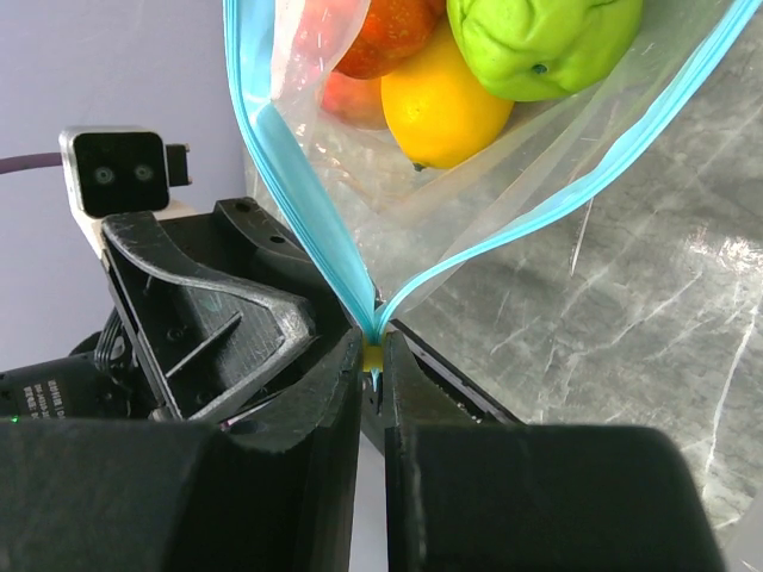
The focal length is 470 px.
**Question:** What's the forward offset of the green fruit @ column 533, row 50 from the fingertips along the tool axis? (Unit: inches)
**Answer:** 2.9

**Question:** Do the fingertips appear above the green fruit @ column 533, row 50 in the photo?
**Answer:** No.

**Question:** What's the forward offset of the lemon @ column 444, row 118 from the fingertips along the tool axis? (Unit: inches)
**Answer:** 4.3

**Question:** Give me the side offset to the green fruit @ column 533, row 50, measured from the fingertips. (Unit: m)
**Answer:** right by 0.051

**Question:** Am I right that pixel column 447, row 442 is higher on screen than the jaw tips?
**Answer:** No.

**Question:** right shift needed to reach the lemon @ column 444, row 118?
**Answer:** Yes.

